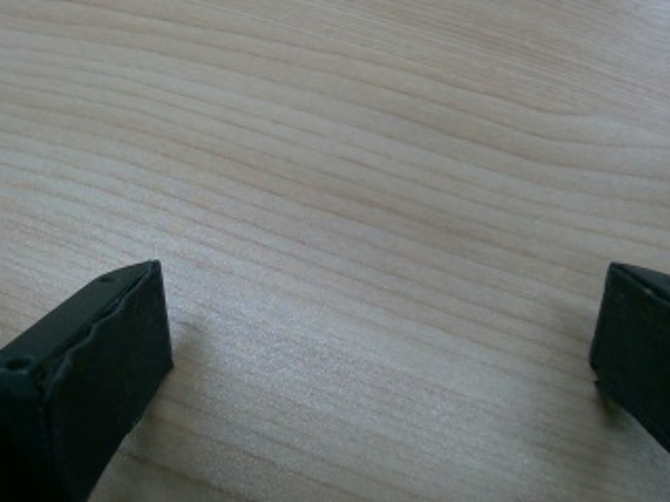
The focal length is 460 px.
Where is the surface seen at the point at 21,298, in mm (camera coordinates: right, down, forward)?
(-72, 11, 104)

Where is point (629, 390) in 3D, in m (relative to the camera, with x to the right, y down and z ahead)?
(0.052, 0.025, 0.079)

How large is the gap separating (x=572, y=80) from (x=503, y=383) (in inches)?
3.70

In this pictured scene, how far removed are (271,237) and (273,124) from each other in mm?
36

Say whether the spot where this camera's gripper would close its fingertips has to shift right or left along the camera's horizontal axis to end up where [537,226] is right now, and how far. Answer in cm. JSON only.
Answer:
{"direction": "right", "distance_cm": 4.0}

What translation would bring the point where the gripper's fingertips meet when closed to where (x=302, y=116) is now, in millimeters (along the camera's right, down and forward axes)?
(-19, -44, 16)

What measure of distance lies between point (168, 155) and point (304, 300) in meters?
0.06

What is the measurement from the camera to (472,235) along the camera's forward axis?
0.11m

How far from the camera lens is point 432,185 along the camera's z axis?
11.7cm

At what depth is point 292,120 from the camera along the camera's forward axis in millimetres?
127

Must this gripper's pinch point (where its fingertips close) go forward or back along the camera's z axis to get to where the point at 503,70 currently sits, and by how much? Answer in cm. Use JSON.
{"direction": "forward", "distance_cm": 2.3}

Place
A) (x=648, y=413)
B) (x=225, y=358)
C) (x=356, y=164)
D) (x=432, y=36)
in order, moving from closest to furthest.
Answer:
(x=648, y=413) < (x=225, y=358) < (x=356, y=164) < (x=432, y=36)

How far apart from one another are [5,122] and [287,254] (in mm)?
93

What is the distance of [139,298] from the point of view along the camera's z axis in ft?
0.24

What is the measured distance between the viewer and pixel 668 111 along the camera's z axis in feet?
0.42

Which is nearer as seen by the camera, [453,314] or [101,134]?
[453,314]

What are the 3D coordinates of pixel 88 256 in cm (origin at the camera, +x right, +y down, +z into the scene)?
(-5.9, 0.1, 10.9)

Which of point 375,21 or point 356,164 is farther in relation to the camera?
point 375,21

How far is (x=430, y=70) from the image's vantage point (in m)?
0.14

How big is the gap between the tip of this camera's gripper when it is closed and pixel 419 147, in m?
0.04

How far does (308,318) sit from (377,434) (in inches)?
1.10

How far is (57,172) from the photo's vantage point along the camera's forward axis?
0.395 feet

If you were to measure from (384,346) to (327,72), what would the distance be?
0.08 metres

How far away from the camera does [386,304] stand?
102 millimetres

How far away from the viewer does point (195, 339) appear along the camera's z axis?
0.10 m

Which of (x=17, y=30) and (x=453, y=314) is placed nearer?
(x=453, y=314)

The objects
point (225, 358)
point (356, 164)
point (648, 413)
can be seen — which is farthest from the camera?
point (356, 164)
